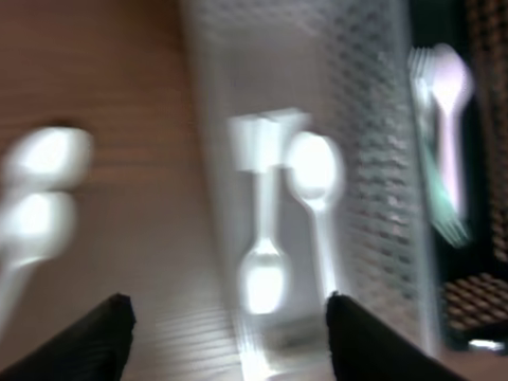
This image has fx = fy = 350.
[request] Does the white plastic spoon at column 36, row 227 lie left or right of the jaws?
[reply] Left.
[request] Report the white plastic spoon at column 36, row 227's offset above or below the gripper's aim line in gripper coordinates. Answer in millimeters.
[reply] 69 millimeters down.
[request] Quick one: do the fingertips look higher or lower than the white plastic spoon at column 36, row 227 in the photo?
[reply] Lower.
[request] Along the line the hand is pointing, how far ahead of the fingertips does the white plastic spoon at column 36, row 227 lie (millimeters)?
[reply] Around 154 millimeters.
